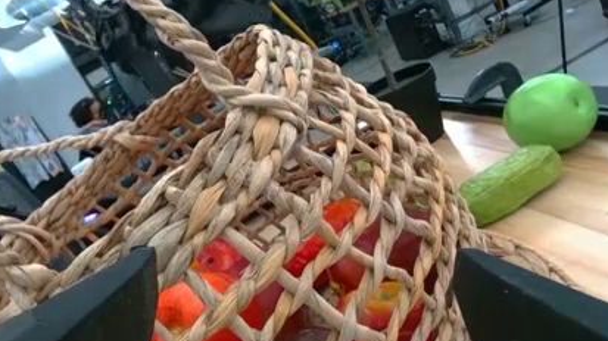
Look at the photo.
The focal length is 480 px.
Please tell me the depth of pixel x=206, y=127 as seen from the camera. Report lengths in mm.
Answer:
402 mm
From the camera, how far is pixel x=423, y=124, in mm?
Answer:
693 mm
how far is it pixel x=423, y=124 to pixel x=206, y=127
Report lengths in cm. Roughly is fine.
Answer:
39 cm
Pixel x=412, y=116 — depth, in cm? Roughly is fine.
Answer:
68 cm
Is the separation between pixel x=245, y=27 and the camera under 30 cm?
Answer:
No
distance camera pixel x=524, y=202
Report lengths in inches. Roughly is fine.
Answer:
18 in
